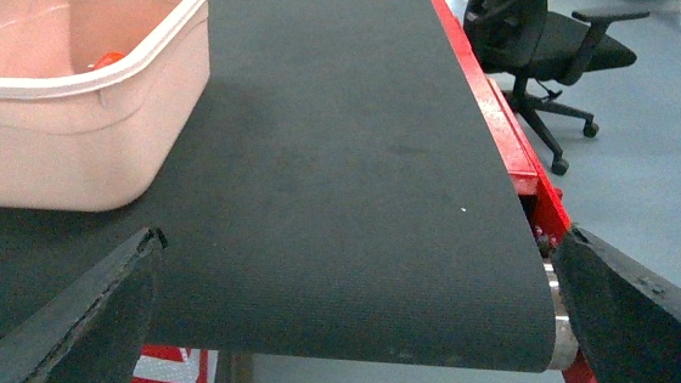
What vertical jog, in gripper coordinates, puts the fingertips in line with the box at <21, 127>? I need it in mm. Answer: down by 106 millimeters
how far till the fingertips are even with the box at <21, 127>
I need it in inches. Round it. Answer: 9 inches
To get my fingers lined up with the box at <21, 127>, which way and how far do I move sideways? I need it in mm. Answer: left by 228 millimeters
